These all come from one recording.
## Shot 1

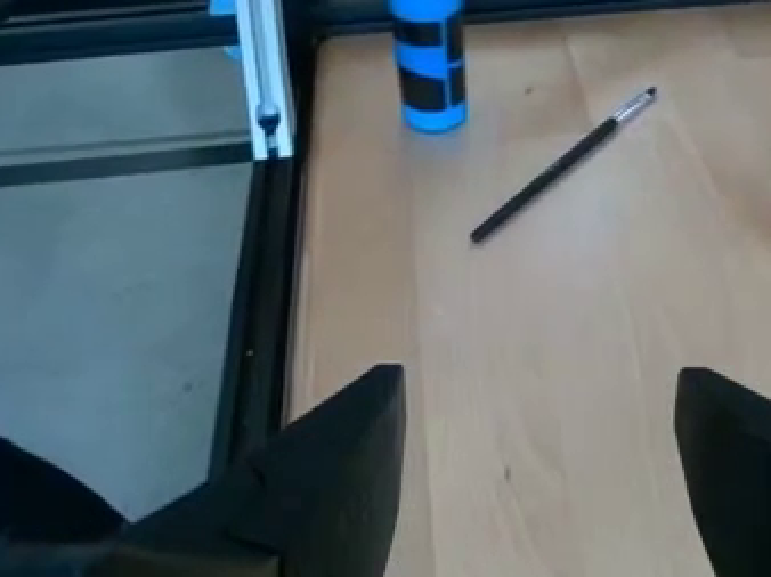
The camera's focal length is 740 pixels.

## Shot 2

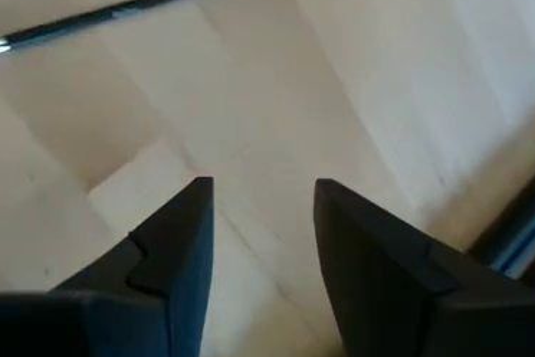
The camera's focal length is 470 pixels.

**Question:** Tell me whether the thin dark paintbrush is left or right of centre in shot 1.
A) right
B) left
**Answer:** A

